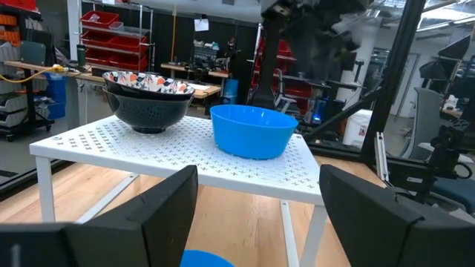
Q: Which direction along each gripper axis, and how far, to get the fingertips on the floral mini bowl at 147,94?
A: Left by 11.8 cm, up by 0.5 cm and forward by 18.3 cm
